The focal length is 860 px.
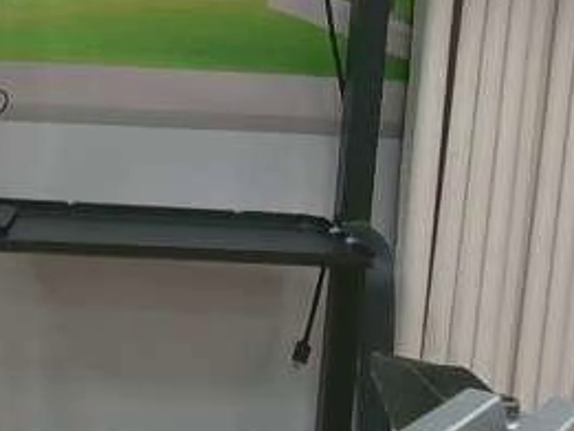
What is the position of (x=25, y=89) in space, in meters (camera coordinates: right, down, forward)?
(-0.366, -0.178, 1.164)

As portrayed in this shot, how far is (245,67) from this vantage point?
1.234m

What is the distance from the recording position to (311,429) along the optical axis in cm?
136.7

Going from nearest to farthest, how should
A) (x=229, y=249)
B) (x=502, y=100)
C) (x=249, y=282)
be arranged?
1. (x=229, y=249)
2. (x=502, y=100)
3. (x=249, y=282)

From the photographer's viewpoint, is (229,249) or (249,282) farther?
(249,282)

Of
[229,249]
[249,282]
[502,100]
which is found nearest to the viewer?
[229,249]

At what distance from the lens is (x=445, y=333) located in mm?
1224

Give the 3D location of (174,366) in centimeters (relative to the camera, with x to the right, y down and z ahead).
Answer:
(-16.9, 22.5, 129.3)

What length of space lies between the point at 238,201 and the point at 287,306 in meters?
0.178

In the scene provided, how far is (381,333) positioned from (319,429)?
0.242m

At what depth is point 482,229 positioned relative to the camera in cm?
120.9

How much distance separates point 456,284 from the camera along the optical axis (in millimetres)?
1216

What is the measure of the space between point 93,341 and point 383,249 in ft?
1.504

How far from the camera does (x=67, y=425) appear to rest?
49.86 inches

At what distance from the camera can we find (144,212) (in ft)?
3.822

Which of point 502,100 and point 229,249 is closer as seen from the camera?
point 229,249

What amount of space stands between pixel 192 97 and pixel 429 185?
1.135 feet

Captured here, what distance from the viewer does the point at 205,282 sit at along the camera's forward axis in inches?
50.39

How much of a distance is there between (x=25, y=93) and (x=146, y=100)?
0.563 ft

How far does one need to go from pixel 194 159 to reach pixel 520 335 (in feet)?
1.654

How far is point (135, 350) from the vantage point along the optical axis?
1.273 meters

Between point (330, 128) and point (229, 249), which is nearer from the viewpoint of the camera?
point (229, 249)

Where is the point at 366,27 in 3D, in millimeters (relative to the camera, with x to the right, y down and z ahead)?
(98, -241, 1124)
